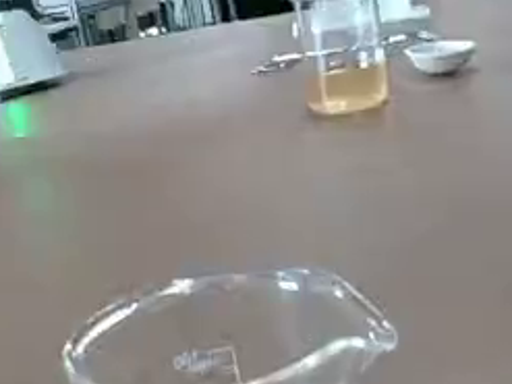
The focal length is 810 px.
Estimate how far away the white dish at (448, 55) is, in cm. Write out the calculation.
True size ≈ 5.7 cm
Edges: (412, 61), (474, 53)
Size in pixels = sqrt((474 - 412)^2 + (61 - 53)^2) = 63 px
Depth = focal length * true size / size in pixels = 810 * 5.7 / 63 = 73.3 cm
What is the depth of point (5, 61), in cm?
112.4
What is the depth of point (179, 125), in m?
0.744
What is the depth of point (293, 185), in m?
0.500
